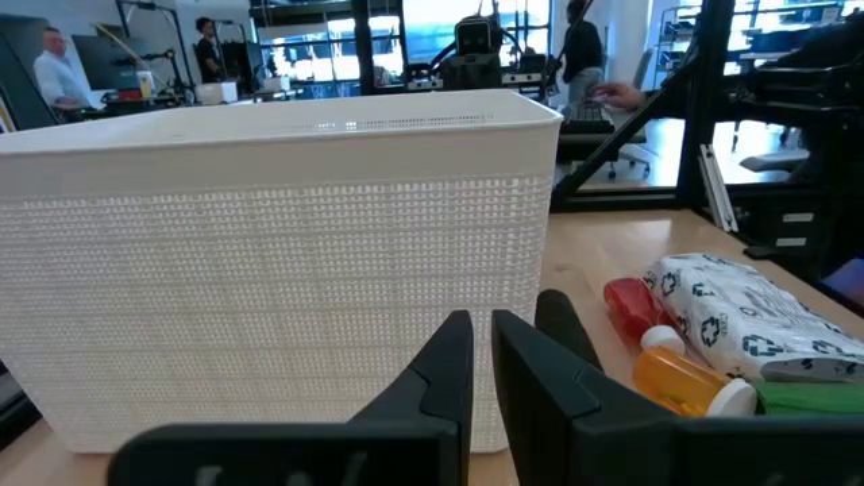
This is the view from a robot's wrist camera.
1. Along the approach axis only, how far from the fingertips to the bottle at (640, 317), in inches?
around 10.2 in
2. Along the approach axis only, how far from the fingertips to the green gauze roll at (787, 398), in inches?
around 5.4 in
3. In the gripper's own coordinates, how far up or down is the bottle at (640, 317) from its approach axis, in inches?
down by 5.6 in
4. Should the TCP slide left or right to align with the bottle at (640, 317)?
right
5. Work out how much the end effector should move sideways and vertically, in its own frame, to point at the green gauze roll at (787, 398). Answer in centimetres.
right by 22.1 cm, then down by 13.5 cm
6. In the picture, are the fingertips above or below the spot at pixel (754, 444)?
above
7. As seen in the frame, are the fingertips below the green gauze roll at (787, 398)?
no
